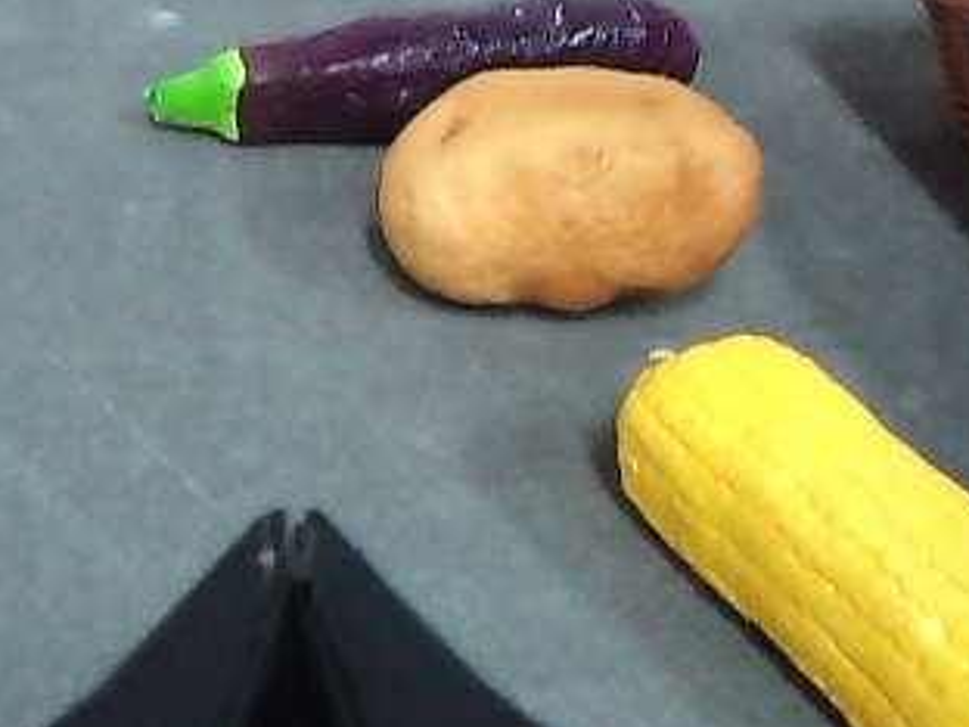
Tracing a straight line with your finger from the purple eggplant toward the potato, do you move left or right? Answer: Right.
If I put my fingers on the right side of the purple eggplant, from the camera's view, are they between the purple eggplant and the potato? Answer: Yes.
